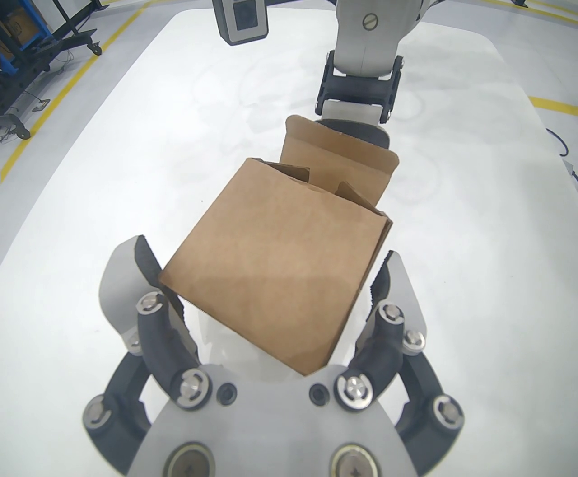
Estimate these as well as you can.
pixel (x=109, y=175)–the brown carton seen at (x=290, y=236) distance: 23.6 cm.
camera proximity the brown carton seen at (x=290, y=236) vs pixel (x=109, y=175): The brown carton seen at (x=290, y=236).
distance from pixel (x=160, y=284) to pixel (x=123, y=296): 1.5 cm.
pixel (x=204, y=320) / pixel (x=434, y=36) distance: 54.9 cm.
